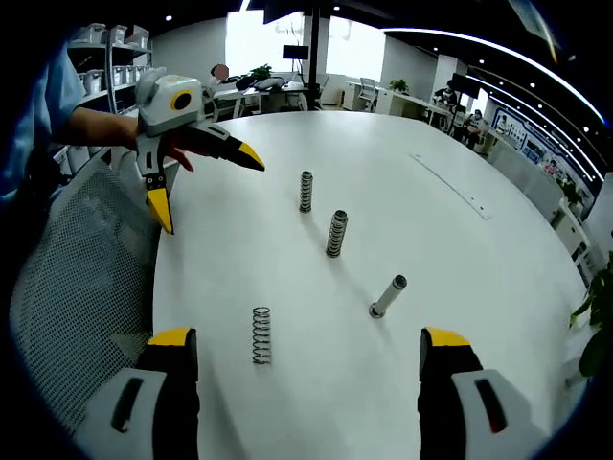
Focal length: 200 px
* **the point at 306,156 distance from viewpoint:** 16 in.
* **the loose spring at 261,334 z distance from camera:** 6 in.
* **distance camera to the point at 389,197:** 12 in.
